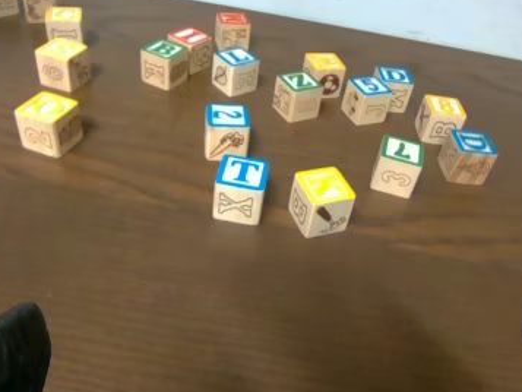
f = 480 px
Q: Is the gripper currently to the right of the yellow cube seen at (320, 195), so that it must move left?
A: No
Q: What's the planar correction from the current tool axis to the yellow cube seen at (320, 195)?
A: Go 2.2 centimeters right and 6.0 centimeters down.
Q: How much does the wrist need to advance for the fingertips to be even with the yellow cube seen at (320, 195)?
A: 18.1 centimeters in the pointing direction.
